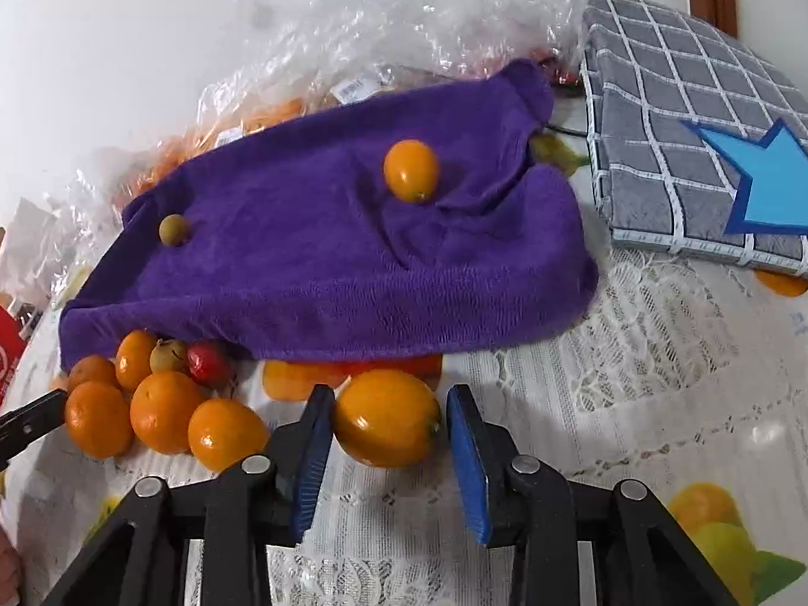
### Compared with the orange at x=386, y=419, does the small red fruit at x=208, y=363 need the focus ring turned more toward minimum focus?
No

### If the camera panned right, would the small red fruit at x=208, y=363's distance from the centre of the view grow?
Yes

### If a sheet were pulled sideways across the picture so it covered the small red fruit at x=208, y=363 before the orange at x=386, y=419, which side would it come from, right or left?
Left

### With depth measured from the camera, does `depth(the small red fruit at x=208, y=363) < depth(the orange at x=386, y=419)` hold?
No

